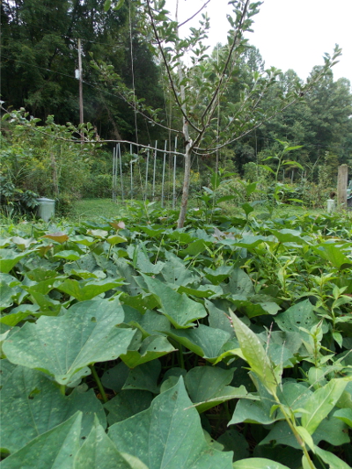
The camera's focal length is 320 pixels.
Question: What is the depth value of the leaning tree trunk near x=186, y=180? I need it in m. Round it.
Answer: 3.8 meters

